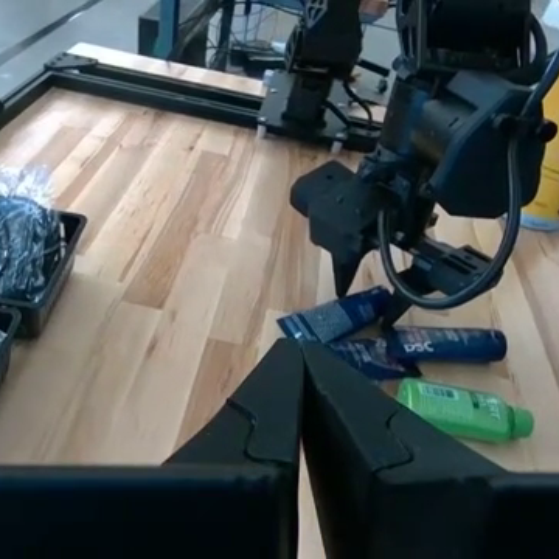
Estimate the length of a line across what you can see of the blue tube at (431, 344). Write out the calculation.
Actual size ≈ 10.8 cm
Edges: (388, 344), (506, 344)
Size in pixels = 506 − 388 = 118 px
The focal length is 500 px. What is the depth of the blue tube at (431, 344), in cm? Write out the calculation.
Distance from the camera = focal length × actual size / size in pixels = 500 × 10.8 / 118 = 45.8 cm
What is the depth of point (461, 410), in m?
0.382
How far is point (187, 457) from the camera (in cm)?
6.0
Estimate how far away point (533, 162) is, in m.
0.312
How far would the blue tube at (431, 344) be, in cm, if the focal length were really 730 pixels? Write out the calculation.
Distance from the camera = focal length × actual size / size in pixels = 730 × 10.8 / 118 = 66.8 cm
